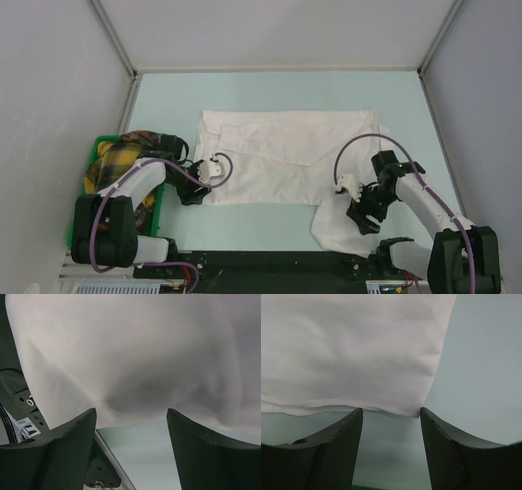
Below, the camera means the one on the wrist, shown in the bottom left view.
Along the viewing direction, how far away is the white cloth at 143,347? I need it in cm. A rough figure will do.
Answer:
Approximately 14 centimeters
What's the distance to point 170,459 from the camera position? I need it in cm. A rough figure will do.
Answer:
Approximately 21 centimeters
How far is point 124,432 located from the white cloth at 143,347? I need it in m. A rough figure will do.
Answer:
Approximately 0.11 meters
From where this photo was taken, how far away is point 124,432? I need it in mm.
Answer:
Approximately 205 millimeters
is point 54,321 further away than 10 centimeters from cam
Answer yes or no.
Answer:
Yes
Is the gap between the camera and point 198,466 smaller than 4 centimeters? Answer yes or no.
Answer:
No
